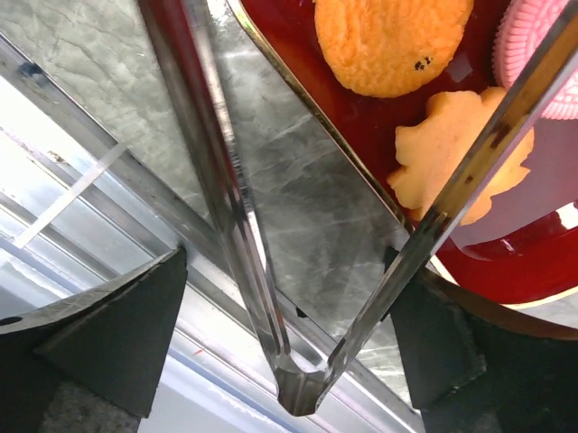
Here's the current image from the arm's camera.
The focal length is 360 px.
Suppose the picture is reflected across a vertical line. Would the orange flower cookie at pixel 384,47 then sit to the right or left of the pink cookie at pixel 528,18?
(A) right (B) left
(A)
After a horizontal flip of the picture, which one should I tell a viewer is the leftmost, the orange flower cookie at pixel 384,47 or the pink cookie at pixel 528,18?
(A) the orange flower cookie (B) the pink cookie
(B)
